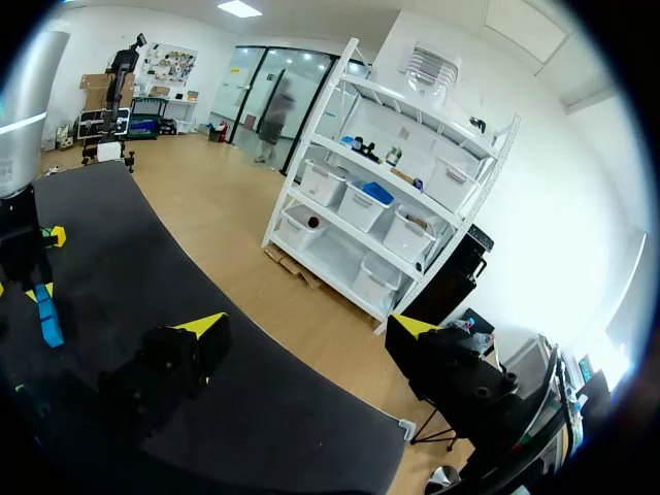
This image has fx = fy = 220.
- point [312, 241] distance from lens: 1.77 meters
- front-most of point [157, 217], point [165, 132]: Point [157, 217]
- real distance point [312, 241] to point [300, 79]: 2.81 meters
